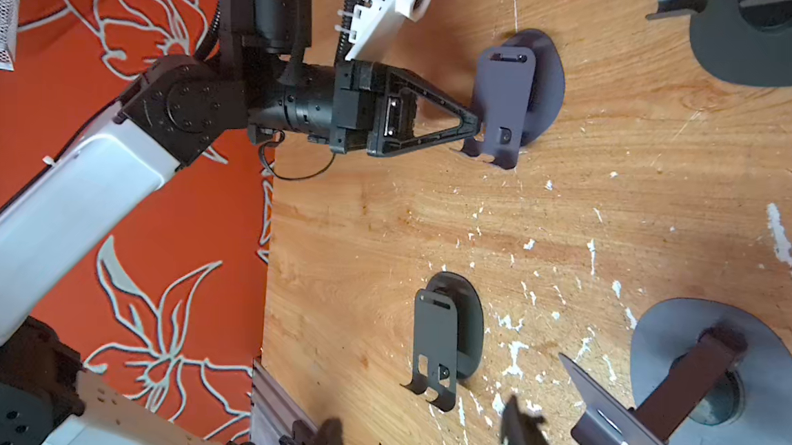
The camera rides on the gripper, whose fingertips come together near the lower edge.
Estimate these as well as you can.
### Horizontally speaking, is the dark round disc at (790, 55) right of the tool tip? Reply YES or NO.
YES

### Would the hand remain short of the dark round disc at (790, 55) following a 400 mm forward move along its axis? Reply YES or NO.
NO

